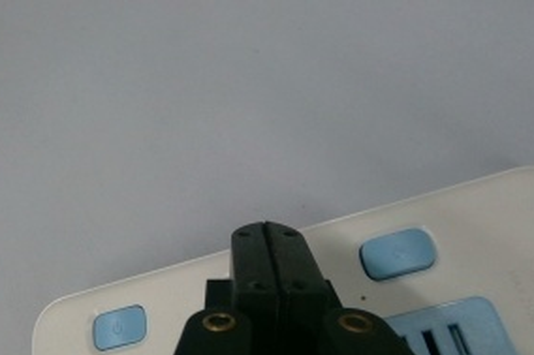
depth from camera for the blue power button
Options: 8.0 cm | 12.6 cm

12.6 cm

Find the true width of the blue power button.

1.2 cm

